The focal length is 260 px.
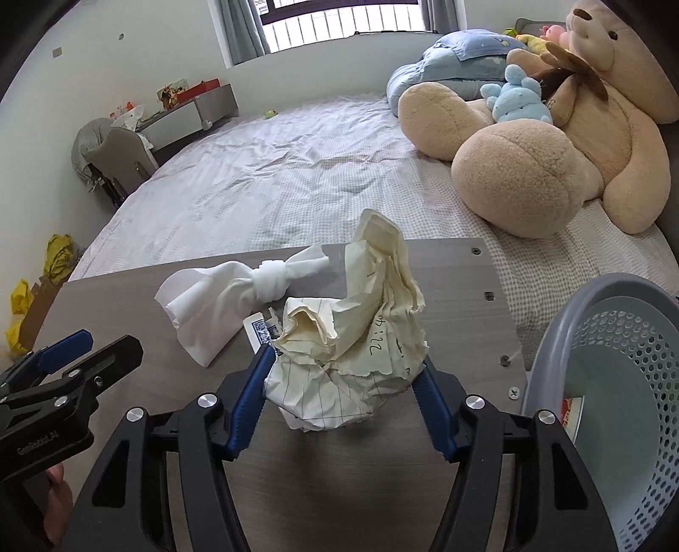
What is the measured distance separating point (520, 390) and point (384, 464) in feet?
0.303

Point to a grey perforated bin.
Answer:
(615, 382)

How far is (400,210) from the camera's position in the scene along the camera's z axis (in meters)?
0.420

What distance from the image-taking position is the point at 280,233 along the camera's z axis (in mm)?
420

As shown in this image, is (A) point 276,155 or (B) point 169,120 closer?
(A) point 276,155

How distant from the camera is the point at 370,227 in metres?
0.098

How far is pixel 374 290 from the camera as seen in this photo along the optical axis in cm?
9.4

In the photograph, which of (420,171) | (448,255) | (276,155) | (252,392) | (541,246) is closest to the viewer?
(252,392)

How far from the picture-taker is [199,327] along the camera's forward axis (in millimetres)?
159

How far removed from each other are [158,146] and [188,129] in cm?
26.2

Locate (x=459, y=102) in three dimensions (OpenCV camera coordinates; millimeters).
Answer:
(257, -406, 414)

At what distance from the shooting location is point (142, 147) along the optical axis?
2.973ft

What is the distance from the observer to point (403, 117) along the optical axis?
484 millimetres

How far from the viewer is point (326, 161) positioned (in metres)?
0.582

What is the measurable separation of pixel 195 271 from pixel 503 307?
216 millimetres

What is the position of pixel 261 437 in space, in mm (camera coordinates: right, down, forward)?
(-48, 89, 135)

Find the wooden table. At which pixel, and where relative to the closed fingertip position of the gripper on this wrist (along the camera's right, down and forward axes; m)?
(382, 488), offset (0.021, 0.068, -0.022)

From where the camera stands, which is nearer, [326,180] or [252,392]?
[252,392]

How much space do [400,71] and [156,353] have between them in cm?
136.3
